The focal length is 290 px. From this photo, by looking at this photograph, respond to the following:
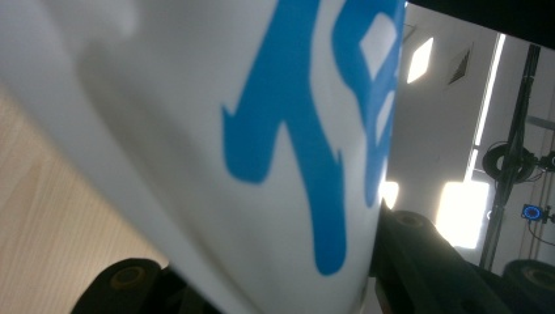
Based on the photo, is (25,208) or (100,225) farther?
(100,225)

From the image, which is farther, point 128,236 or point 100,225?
point 128,236

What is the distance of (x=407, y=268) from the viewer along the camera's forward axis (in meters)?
0.060

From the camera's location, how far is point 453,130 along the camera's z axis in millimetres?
2501

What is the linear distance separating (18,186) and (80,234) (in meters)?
0.083

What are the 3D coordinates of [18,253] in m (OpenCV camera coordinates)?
(-0.154, 0.057, 0.169)

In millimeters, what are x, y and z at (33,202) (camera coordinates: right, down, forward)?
(-146, 27, 169)

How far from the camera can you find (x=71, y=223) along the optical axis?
20.9 cm

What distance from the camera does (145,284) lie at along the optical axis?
2.35 inches

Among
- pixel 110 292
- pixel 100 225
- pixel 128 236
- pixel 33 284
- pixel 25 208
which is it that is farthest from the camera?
pixel 128 236

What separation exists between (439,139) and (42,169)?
9.541ft

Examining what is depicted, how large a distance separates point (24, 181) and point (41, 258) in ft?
0.206

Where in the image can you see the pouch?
(216, 131)

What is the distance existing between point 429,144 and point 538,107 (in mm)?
893

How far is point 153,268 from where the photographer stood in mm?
64

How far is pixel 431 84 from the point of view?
2.598 meters

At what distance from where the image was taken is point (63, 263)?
21.2 centimetres

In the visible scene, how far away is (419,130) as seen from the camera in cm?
268.3
